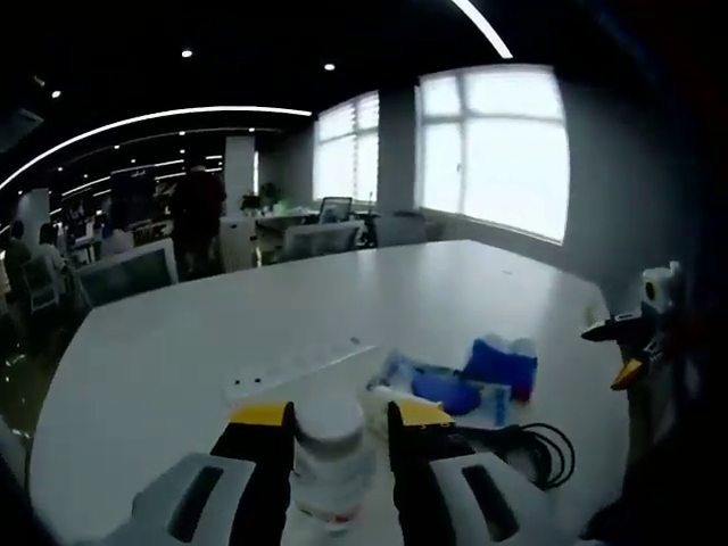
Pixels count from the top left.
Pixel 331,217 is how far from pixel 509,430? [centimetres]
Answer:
213.5 centimetres
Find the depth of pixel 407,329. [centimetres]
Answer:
48.1 centimetres
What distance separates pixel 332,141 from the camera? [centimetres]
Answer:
365.7 centimetres
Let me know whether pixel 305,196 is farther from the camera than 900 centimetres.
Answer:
No
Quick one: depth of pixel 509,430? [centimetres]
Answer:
22.8 centimetres
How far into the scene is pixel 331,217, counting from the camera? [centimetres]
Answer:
215.2 centimetres
